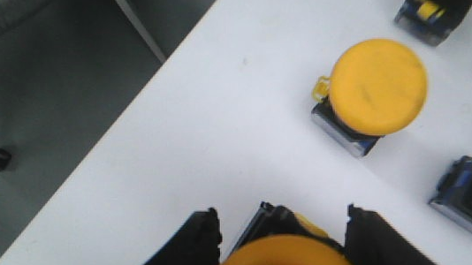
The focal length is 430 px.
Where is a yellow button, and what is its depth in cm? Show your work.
Position in the image: (379, 81)
Edge pixels: (377, 39), (377, 135)
Span in the image = 135 - 39 = 96 px
Physical span: about 3.8 cm
Distance from the camera = focal length * physical span / span in the image = 430 * 3.8 / 96 = 17.0 cm
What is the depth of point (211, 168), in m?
0.241
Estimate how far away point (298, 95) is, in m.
0.245
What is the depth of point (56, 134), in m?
1.015
